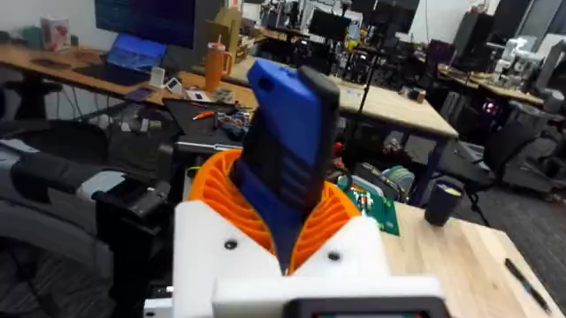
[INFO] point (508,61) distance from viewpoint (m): 4.25
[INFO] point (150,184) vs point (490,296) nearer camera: point (150,184)
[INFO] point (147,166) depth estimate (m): 2.29
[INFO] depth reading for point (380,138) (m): 2.57
